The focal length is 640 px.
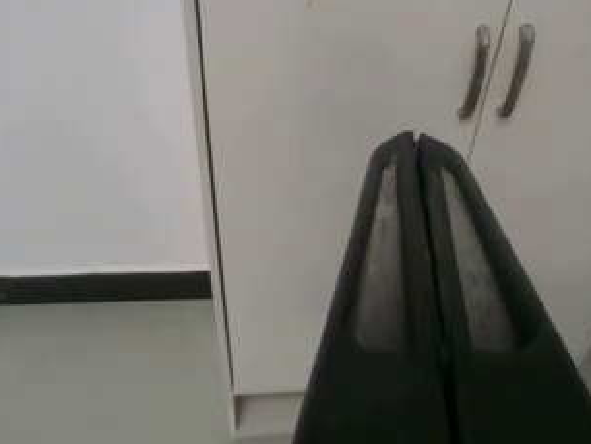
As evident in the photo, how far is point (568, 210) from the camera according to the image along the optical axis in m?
0.660

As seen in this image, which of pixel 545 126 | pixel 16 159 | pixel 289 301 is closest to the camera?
pixel 545 126

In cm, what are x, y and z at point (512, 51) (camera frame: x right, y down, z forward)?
(18.1, -14.2, 51.0)

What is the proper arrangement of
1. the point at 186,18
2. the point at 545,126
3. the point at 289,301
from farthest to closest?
1. the point at 289,301
2. the point at 545,126
3. the point at 186,18

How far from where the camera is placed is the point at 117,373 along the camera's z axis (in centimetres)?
107.1

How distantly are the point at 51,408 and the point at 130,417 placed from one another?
0.399 ft

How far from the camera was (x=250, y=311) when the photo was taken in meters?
0.740

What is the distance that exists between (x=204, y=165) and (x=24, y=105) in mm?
423

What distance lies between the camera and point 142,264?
1105mm

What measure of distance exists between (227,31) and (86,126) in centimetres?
47.8

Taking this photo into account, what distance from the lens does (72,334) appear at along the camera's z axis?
111.0 centimetres

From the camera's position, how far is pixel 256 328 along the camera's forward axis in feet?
2.513

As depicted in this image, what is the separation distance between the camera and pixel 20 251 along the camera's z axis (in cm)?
106.8

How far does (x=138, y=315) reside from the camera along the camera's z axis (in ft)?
3.709

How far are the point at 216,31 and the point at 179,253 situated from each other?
658 mm

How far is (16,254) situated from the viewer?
3.525ft

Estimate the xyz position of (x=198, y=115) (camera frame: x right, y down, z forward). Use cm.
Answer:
(-7.7, -8.7, 52.3)

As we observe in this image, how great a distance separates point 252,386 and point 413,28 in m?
0.550

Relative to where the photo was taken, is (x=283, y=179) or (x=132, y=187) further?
(x=132, y=187)

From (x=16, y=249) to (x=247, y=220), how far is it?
589 mm

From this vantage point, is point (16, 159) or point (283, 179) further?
point (16, 159)

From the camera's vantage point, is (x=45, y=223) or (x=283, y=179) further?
(x=45, y=223)

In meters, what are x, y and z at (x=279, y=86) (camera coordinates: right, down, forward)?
(-0.012, -0.110, 0.515)
